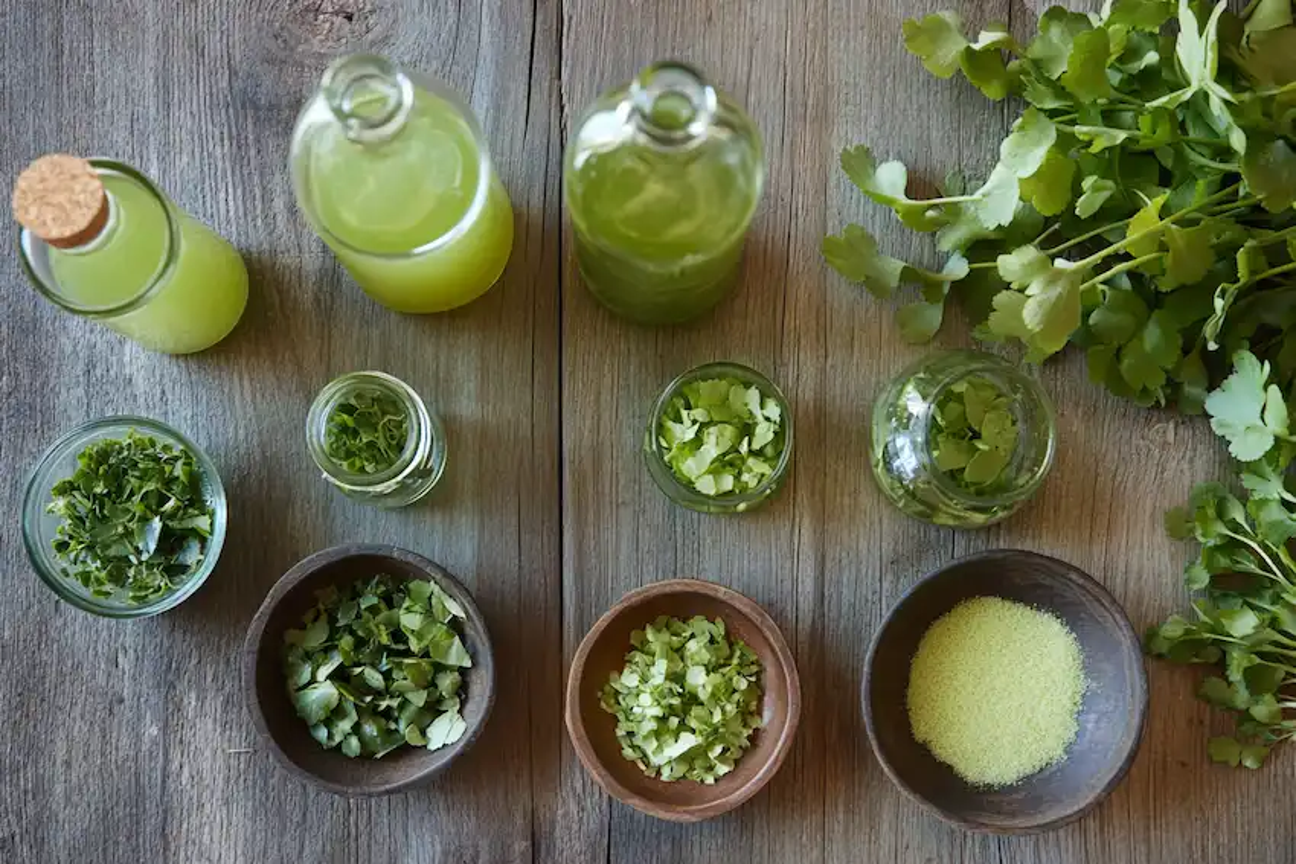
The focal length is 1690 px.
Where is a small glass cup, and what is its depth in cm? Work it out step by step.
Pixel: (49, 521)
Edge pixels: (23, 508), (226, 524)
Size in the image = √((226 − 23)² + (524 − 508)²) = 204 px
Physical size ≈ 8.7 cm
Depth = focal length × physical size ÷ size in the image = 1690 × 8.7 ÷ 204 = 72.1 cm
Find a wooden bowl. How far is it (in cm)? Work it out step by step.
Pixel: (1095, 712)
Edge pixels: (866, 678), (1147, 706)
Size in the image = √((1147 − 866)² + (706 − 678)²) = 282 px
Physical size ≈ 12.2 cm
Depth = focal length × physical size ÷ size in the image = 1690 × 12.2 ÷ 282 = 73.1 cm
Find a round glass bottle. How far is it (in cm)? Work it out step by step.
Pixel: (664, 194)
Edge pixels: (651, 322), (676, 63)
Size in the image = √((676 − 651)² + (322 − 63)²) = 260 px
Physical size ≈ 9.8 cm
Depth = focal length × physical size ÷ size in the image = 1690 × 9.8 ÷ 260 = 63.7 cm
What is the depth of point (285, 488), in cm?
74.8
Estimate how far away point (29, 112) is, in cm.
75.6
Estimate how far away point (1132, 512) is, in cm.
75.9
